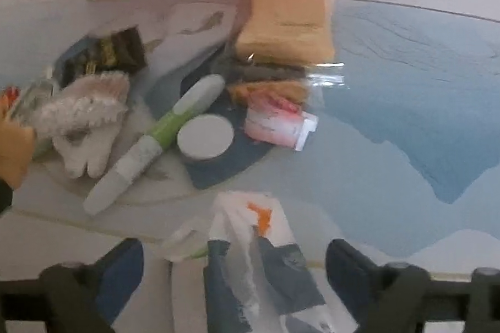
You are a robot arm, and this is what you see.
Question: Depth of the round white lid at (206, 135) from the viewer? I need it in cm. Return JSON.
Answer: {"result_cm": 28.1}

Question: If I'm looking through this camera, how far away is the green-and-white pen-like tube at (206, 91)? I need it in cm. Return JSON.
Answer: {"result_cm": 30.0}

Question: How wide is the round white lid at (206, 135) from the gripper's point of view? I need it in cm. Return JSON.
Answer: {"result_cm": 3.9}

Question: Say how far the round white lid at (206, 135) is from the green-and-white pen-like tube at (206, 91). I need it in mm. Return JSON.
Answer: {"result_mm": 38}

